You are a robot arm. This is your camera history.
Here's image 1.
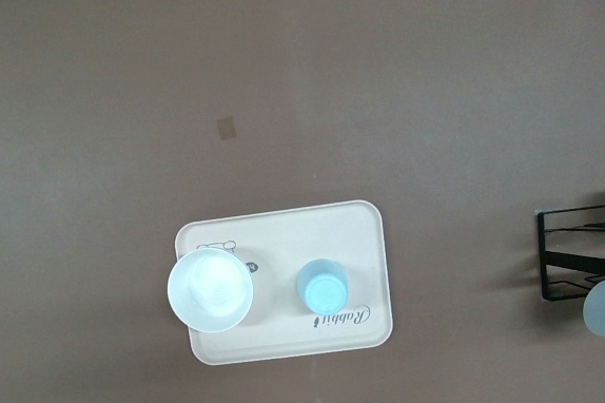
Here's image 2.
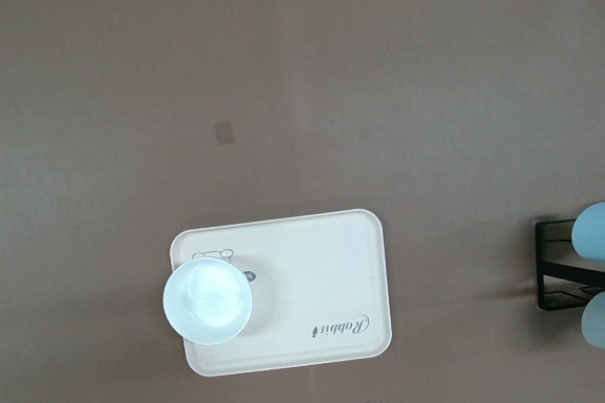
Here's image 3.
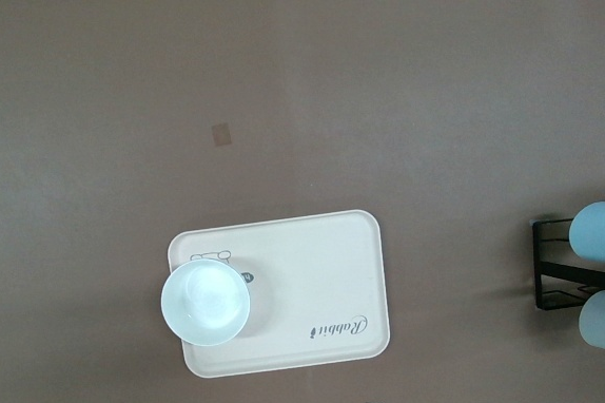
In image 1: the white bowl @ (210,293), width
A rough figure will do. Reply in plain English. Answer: Close to 0.12 meters.
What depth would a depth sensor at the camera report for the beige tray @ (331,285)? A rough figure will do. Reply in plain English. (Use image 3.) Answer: Roughly 0.60 meters from the viewpoint.
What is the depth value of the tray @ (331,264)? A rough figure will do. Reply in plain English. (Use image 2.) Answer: 0.59 meters from the camera.
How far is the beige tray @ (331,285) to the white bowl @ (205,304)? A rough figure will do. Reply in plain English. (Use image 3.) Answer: That's roughly 0.18 meters.
